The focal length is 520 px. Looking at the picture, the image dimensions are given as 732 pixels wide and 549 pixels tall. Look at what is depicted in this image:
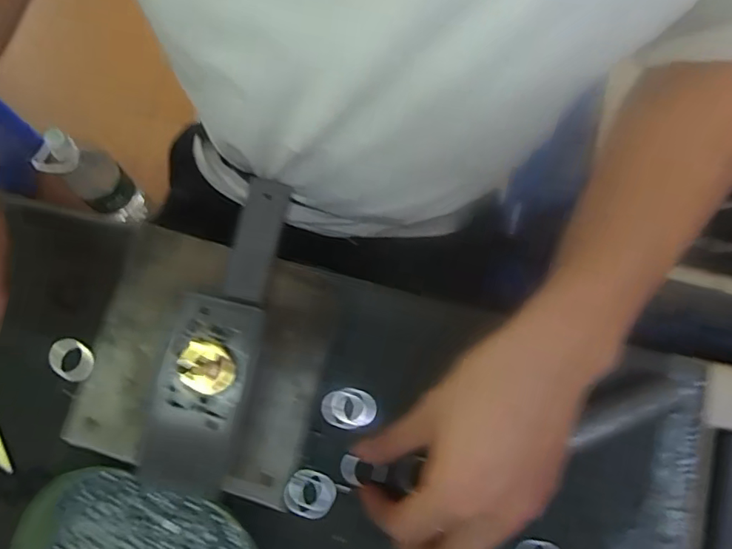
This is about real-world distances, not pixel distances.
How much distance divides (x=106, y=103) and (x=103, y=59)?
0.08 meters

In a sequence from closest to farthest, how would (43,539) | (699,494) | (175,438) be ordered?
1. (175,438)
2. (43,539)
3. (699,494)

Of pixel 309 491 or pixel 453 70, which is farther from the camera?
pixel 309 491

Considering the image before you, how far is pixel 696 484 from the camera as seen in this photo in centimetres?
35.7

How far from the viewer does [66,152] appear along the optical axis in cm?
81.1

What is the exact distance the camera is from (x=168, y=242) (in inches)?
13.55

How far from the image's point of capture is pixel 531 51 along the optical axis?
0.28 m

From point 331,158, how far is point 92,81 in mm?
772

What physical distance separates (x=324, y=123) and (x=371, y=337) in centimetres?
14.8

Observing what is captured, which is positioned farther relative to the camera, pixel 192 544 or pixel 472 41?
pixel 192 544

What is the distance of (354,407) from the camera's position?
350 mm

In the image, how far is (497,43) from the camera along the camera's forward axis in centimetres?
27.5

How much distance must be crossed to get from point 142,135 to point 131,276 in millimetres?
824

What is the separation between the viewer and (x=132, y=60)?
0.98 meters

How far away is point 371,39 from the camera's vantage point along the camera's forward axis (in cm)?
28.4

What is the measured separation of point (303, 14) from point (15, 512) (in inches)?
13.96

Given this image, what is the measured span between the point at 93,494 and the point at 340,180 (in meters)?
0.28

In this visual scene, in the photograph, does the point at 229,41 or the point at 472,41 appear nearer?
the point at 472,41

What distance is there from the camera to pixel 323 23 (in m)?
0.28

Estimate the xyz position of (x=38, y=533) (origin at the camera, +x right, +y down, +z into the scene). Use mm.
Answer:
(-201, 159, 301)

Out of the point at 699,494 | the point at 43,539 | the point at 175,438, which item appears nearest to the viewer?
the point at 175,438

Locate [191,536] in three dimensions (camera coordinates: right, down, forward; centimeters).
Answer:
(-11.2, 16.7, 32.2)

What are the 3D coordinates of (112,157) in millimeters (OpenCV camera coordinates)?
(-493, -229, 970)
